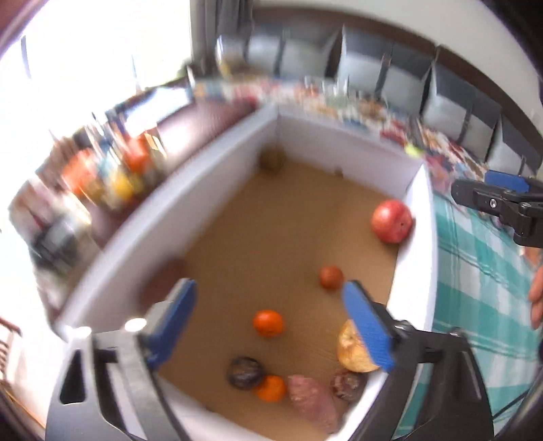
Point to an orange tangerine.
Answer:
[268, 323]

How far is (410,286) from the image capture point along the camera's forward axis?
19.1 cm

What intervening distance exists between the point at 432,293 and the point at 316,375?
0.493ft

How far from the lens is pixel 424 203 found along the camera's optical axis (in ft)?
0.758

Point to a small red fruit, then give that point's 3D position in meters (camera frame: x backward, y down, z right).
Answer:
(331,277), at (-0.240, 0.064, 0.075)

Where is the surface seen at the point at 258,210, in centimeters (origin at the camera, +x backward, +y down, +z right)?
(-32.3, -2.1, -1.7)

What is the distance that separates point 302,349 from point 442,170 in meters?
0.505

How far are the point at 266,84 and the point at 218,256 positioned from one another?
3.498ft

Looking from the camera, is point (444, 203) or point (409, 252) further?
point (444, 203)

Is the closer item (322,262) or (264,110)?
(322,262)

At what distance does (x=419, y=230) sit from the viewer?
0.734 feet

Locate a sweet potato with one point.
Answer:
[314, 402]

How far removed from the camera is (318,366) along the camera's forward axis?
0.630ft

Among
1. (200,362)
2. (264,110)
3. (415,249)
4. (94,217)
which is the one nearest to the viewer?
(200,362)

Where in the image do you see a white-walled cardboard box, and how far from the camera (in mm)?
(234,159), 320 mm

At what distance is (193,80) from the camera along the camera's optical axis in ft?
3.399

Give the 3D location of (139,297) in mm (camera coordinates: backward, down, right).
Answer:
(-224, 95, -169)

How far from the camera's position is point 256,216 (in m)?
0.315

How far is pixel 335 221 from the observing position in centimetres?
31.7

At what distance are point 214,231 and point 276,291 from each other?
0.123 metres

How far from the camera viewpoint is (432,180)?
37.4 cm
